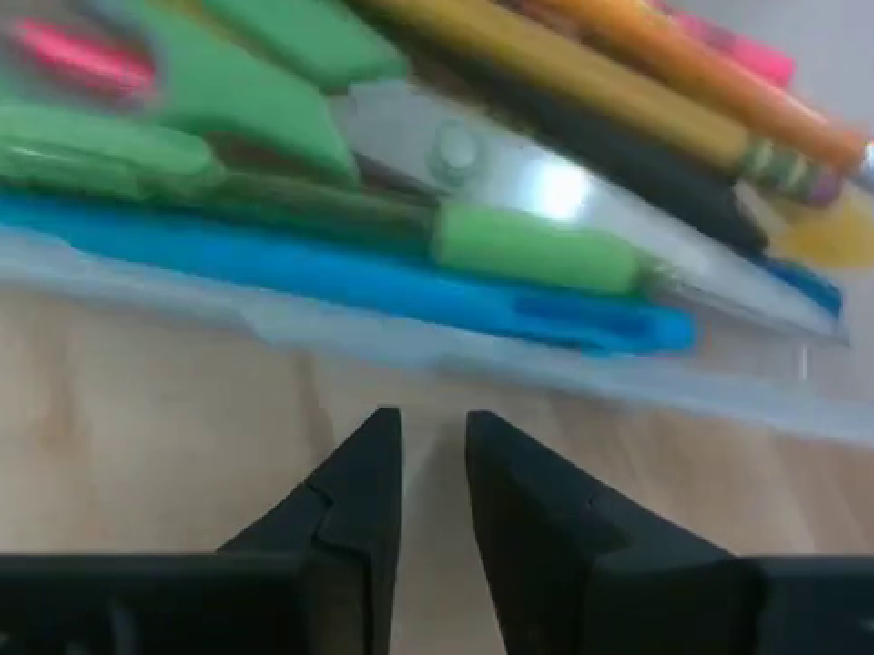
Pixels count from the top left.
how do i move the hand so it points straight at the school supplies at (396, 201), left/right and up/down
Give it in mm. Format: JSON Count right and down as positive.
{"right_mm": -8, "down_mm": -42}
What is the up/down distance the TCP must travel in the tool frame to align with the blue pen at (339, 273)? Give it in mm. Format: JSON Positive means down.
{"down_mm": -31}
